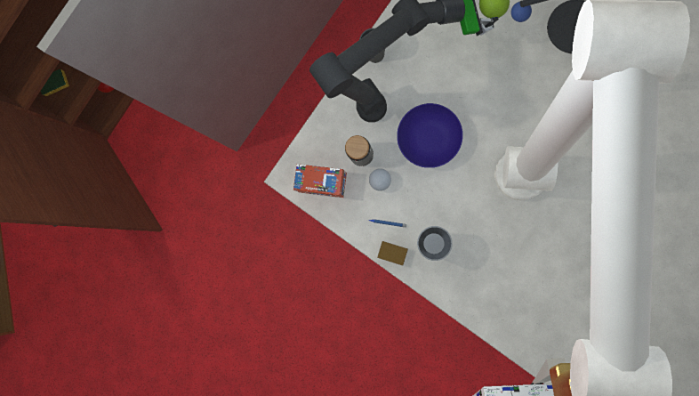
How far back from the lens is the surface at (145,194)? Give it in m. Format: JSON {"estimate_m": 2.29}
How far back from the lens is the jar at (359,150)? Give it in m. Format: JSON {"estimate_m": 1.40}
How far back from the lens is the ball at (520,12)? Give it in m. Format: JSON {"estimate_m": 1.23}
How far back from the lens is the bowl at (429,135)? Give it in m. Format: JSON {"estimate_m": 1.50}
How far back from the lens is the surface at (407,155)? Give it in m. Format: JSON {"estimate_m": 1.48}
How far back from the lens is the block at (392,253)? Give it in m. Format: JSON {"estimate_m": 1.47}
